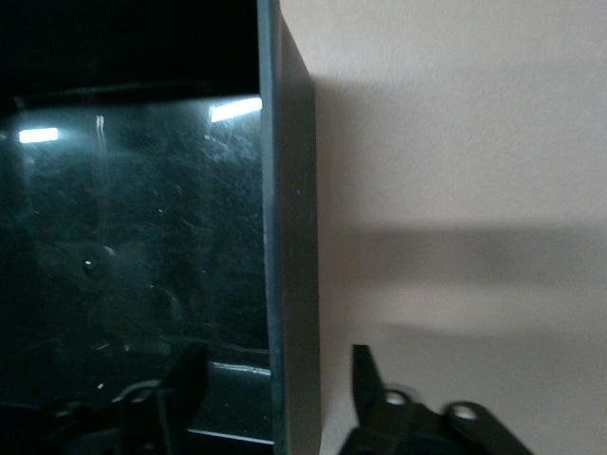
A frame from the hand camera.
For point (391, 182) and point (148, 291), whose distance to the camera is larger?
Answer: That would be point (148, 291).
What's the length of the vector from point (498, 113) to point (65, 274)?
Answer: I get 11.1 inches.
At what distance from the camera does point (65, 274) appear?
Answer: 9.8 inches from the camera.
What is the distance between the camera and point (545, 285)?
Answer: It's about 7.2 inches away.
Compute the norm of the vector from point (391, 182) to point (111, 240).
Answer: Around 7.0 inches.
